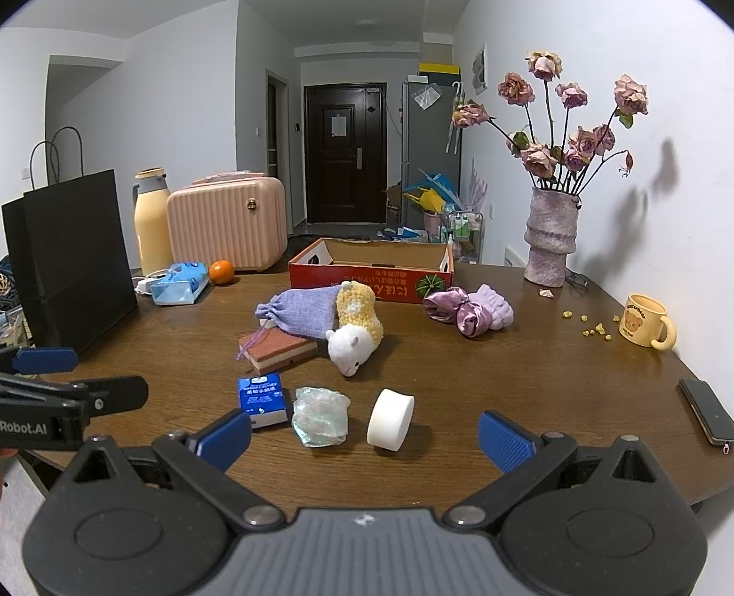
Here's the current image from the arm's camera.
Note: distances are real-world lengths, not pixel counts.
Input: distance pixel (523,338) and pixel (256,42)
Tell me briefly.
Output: approx 372.1 centimeters
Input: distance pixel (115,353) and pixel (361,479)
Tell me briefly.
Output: approx 50.3 centimeters
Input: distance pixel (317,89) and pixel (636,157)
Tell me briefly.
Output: approx 483.6 centimeters
